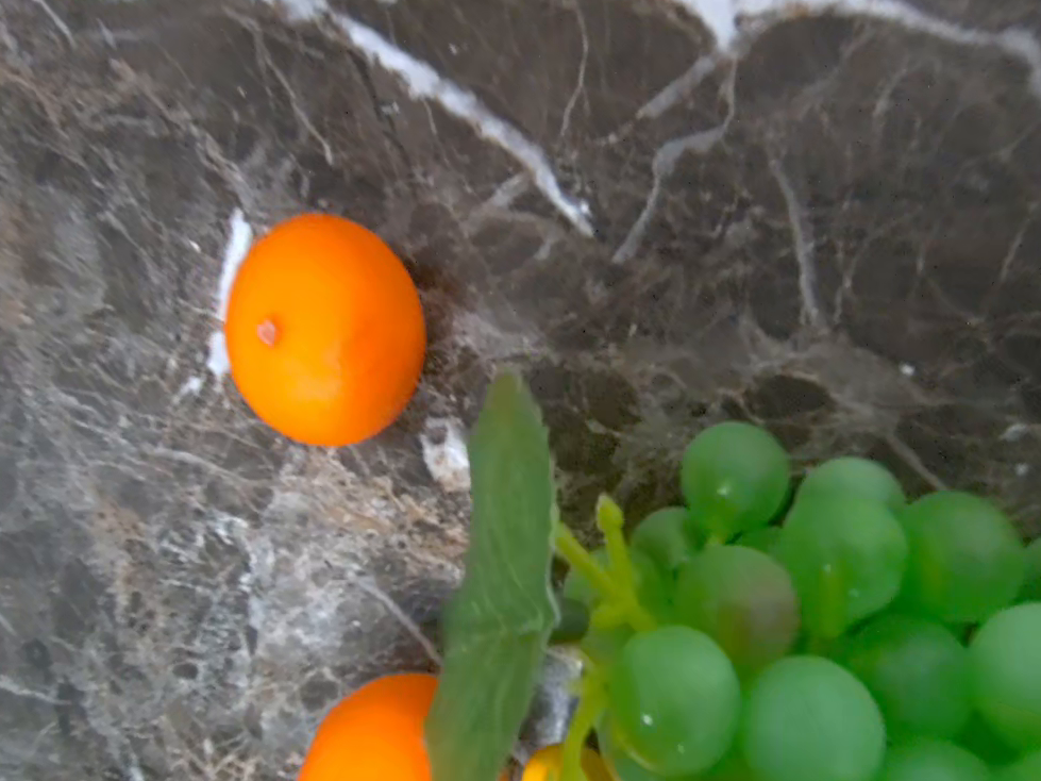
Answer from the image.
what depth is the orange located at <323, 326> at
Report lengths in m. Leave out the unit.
0.138
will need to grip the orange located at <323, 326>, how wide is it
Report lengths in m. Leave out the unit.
0.040
